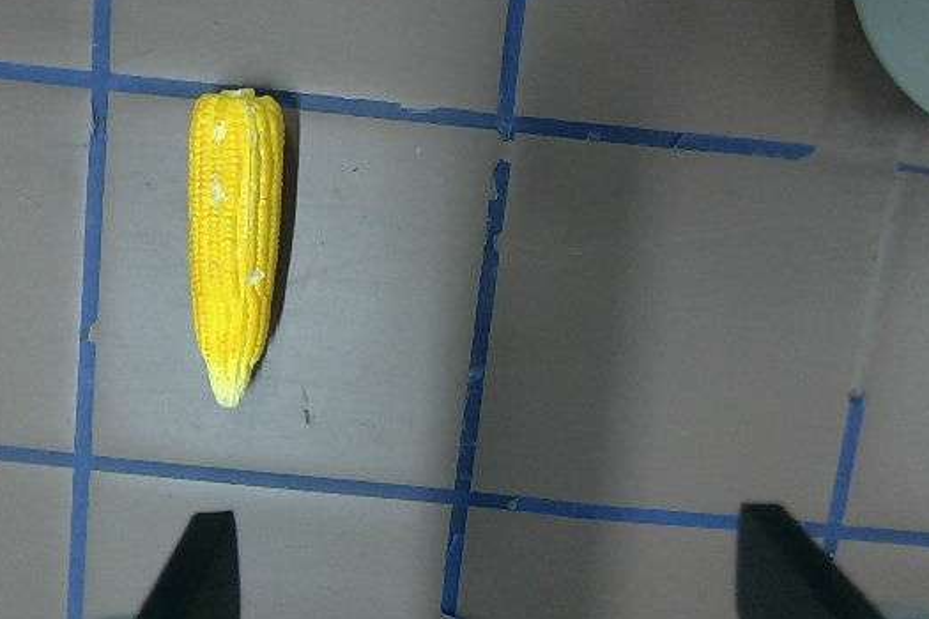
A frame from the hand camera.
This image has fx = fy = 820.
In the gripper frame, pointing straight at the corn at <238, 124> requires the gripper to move up.
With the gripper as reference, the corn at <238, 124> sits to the left.
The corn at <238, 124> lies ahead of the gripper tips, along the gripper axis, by 29 cm.
